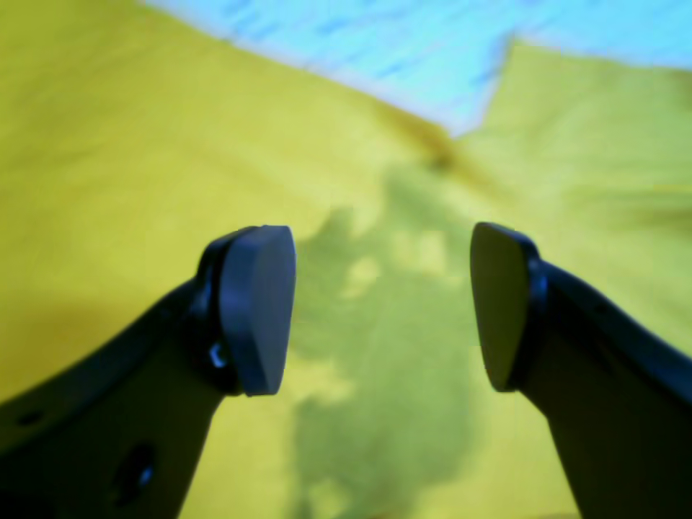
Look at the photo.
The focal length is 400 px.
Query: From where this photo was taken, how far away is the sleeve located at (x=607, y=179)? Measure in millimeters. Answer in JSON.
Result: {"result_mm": 263}
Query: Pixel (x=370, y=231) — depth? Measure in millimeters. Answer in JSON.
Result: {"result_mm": 251}
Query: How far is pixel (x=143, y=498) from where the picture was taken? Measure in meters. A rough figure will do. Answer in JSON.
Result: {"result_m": 0.07}
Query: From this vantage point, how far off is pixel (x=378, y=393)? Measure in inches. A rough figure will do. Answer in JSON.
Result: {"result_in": 9}
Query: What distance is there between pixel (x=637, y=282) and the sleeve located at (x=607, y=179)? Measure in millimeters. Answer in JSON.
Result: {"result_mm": 75}
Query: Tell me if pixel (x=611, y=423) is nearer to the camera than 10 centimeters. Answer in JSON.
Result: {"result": true}
